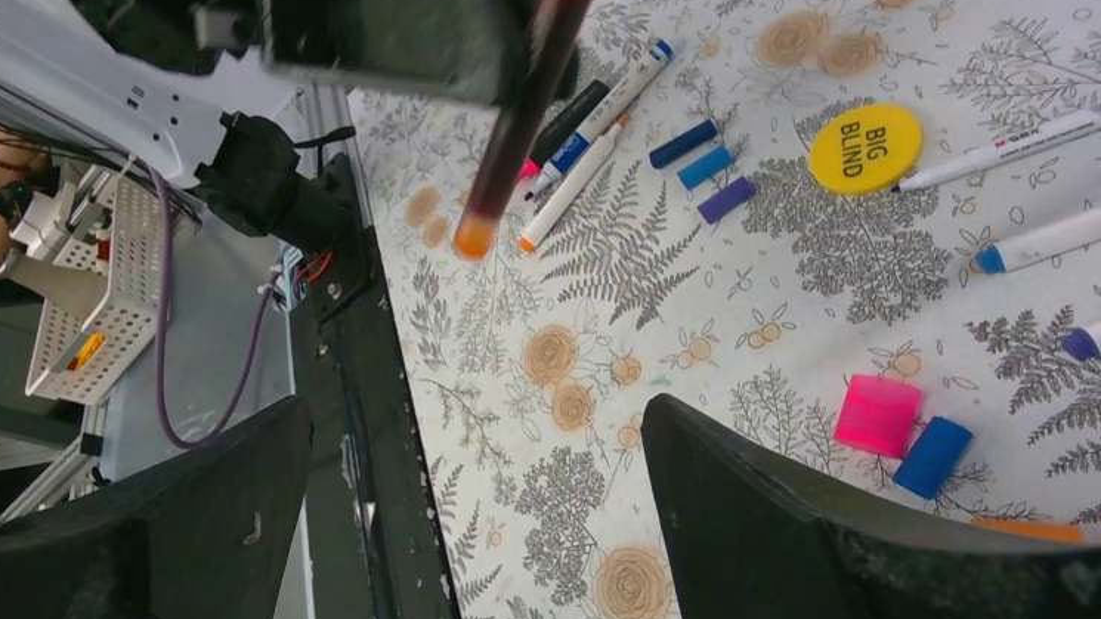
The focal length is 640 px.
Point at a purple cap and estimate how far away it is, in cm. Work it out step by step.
Location: (733, 195)
Edge pixels: (702, 217), (750, 183)
Apparent span = √((750 − 702)² + (217 − 183)²) = 59 px
Physical span ≈ 3.1 cm
Distance from the camera = focal length × physical span ÷ apparent span = 640 × 3.1 ÷ 59 = 33.6 cm
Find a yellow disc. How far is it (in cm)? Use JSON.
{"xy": [868, 146], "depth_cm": 31.7}
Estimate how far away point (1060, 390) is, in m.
0.241
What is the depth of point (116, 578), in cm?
7.0
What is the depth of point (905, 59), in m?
0.327
